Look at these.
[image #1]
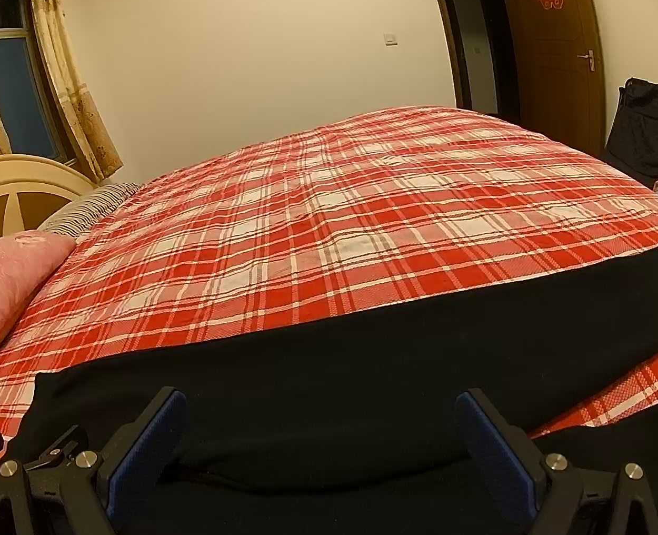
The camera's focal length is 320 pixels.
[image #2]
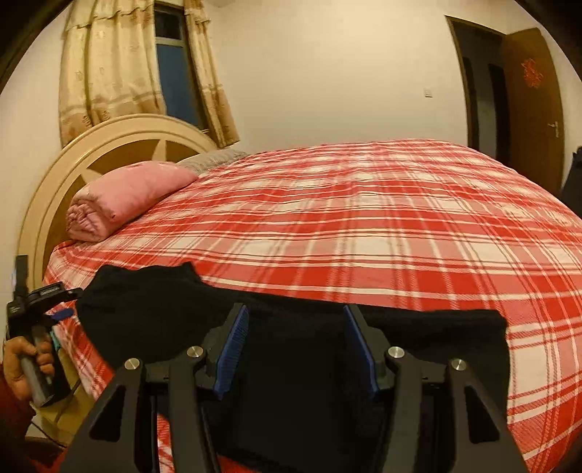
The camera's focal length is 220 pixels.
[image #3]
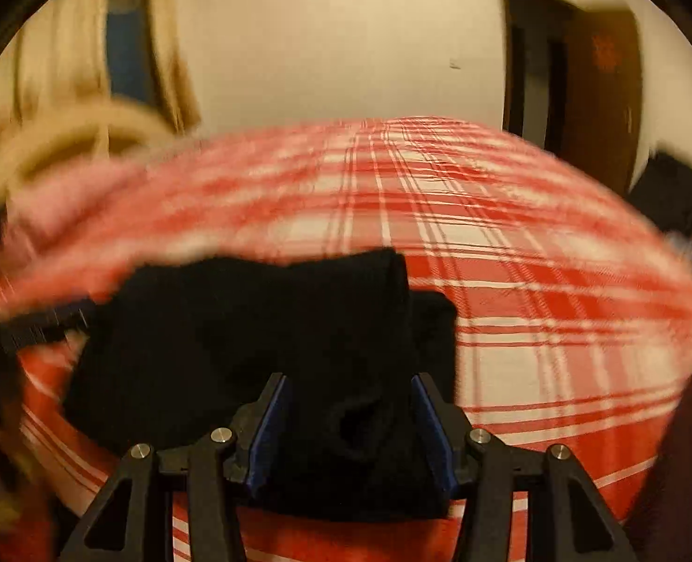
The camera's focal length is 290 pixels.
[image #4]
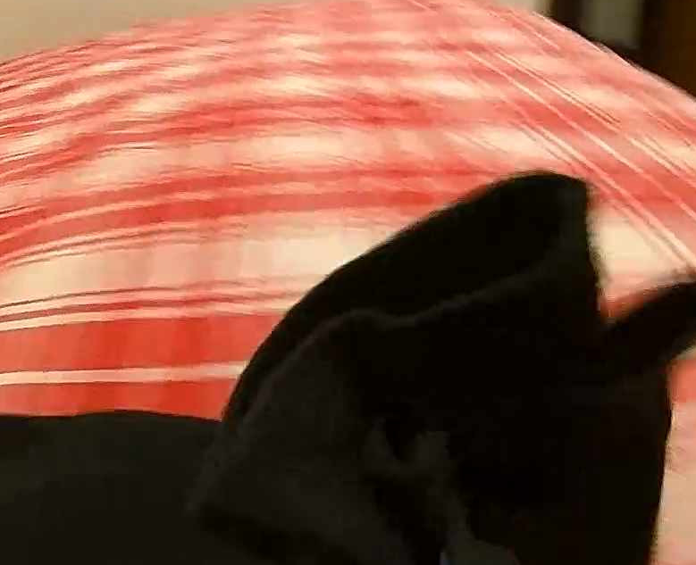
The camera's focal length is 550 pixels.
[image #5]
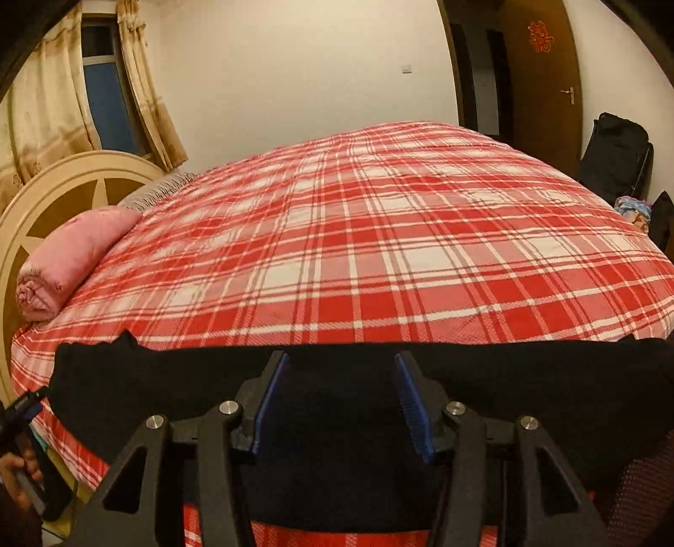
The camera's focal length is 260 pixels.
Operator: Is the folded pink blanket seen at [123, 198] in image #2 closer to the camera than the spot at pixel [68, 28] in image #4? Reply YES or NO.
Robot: YES.
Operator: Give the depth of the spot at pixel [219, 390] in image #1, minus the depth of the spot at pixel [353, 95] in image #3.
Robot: -156.7 centimeters.
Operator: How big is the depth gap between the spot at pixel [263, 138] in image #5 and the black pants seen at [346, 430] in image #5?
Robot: 169.3 centimeters.
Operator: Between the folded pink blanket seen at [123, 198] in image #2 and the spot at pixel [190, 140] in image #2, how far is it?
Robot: 111.5 centimeters.
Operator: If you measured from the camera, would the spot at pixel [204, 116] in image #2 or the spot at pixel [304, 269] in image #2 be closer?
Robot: The spot at pixel [304, 269] in image #2.
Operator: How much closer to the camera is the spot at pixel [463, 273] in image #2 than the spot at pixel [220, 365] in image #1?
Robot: 8.8 centimeters.
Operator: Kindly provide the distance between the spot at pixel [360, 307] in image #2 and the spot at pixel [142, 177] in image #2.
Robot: 89.1 centimeters.
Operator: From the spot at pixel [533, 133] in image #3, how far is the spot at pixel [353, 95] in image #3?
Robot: 305.3 centimeters.
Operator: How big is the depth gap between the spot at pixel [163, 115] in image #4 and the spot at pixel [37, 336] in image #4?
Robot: 27.7 centimeters.
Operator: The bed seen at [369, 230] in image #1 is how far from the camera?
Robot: 44.1 centimeters.
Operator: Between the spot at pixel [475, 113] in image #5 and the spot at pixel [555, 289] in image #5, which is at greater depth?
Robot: The spot at pixel [475, 113] in image #5.
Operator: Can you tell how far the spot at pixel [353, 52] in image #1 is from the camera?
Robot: 188.0 centimeters.
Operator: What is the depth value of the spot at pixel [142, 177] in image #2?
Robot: 69.8 centimeters.
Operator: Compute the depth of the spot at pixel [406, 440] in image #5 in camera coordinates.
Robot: 12.3 centimeters.
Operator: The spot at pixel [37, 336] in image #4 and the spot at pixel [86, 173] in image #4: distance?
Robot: 23.2 centimeters.
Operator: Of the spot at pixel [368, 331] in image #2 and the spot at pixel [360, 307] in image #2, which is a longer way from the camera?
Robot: The spot at pixel [360, 307] in image #2.
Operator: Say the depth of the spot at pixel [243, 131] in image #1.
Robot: 200.5 centimeters.
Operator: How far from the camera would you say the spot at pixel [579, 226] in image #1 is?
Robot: 35.0 centimeters.
